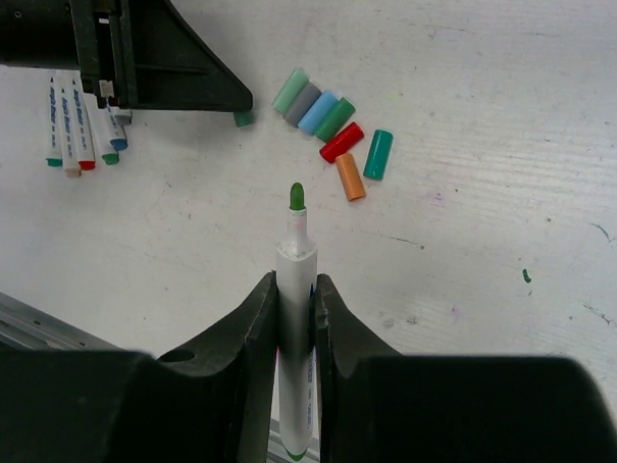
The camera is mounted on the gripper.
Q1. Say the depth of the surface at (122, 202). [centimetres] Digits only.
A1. 35.4

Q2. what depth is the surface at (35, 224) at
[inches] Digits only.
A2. 15.9

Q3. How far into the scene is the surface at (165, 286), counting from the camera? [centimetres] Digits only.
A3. 33.8

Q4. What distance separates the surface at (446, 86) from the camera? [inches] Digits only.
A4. 9.6

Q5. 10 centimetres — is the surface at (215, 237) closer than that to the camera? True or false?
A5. false

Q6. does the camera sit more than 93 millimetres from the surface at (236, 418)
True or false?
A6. false

